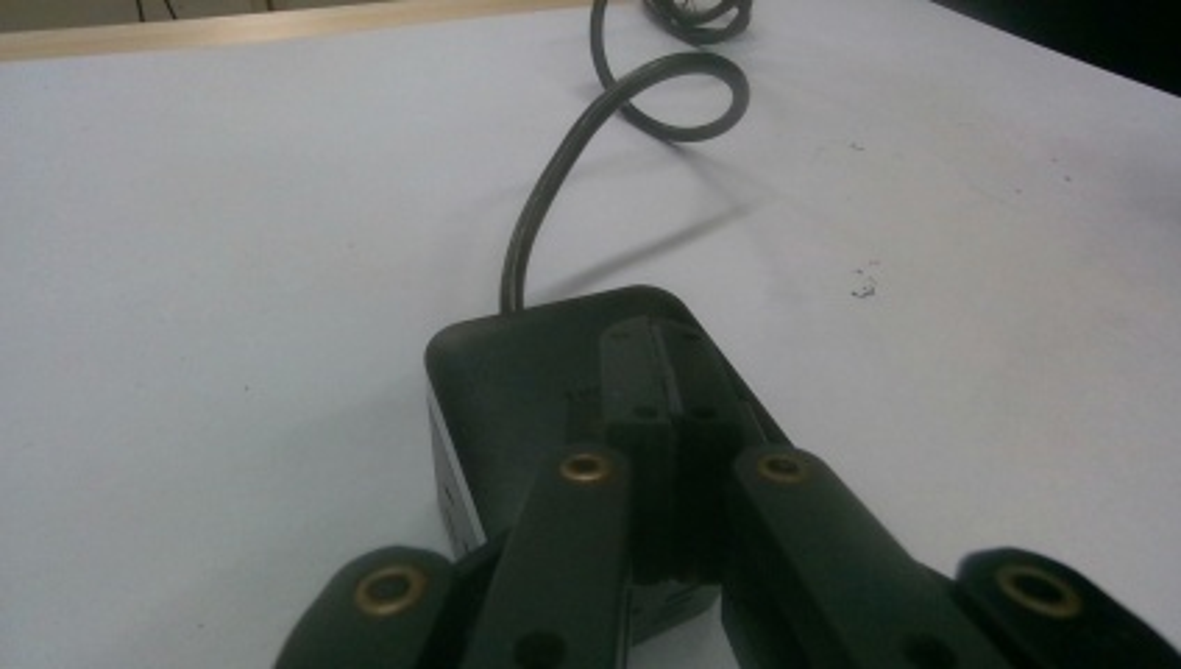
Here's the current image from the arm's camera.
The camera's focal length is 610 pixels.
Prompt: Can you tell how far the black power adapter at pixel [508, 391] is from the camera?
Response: about 11.6 cm

